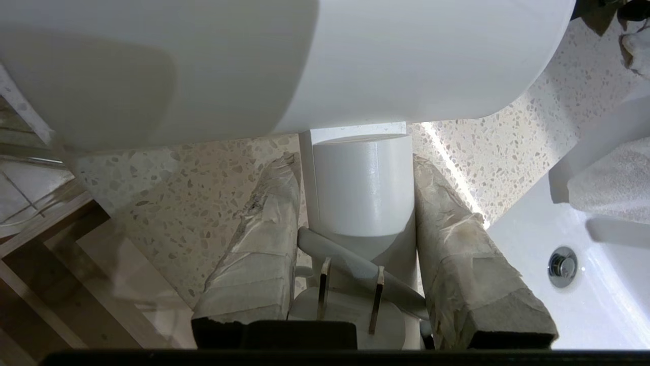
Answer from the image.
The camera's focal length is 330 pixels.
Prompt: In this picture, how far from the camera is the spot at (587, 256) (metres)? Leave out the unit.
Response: 0.484

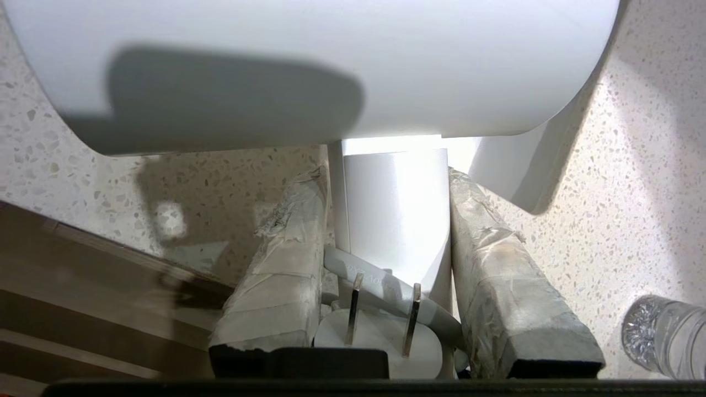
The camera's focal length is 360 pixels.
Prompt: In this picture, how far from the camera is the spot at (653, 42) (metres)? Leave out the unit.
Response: 0.340

